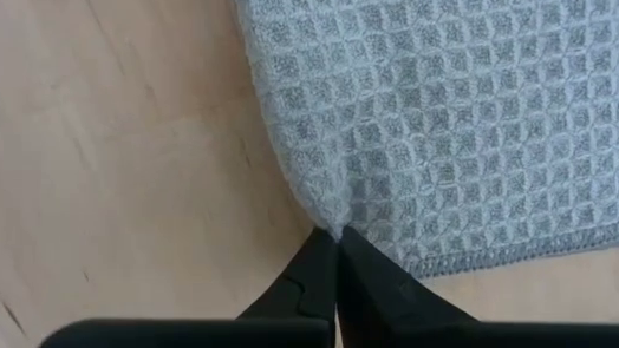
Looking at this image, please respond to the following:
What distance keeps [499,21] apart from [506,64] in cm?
1.1

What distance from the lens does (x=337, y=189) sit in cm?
10.7

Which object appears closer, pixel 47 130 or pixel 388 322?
pixel 388 322

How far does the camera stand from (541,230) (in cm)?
11.5

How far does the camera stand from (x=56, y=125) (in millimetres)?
103

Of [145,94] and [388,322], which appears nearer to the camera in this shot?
[388,322]

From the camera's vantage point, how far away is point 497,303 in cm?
12.6

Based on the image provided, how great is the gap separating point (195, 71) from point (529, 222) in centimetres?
10.6

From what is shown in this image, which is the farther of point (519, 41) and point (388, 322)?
point (519, 41)

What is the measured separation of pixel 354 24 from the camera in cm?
10.1

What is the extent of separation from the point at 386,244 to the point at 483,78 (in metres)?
0.054

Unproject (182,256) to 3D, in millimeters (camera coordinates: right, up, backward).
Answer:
(-38, -25, -113)

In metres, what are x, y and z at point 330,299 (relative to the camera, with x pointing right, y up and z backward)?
(0.004, -0.022, -0.066)

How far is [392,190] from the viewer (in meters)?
0.109

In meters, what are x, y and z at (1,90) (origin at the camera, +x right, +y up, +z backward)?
(-0.081, 0.022, -0.100)

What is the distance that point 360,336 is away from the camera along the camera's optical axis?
0.250 ft

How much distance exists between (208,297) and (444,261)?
0.072m

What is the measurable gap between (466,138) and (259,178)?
0.060 metres

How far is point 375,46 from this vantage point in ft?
0.335

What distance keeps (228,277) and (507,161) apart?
89mm

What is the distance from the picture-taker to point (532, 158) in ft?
0.365
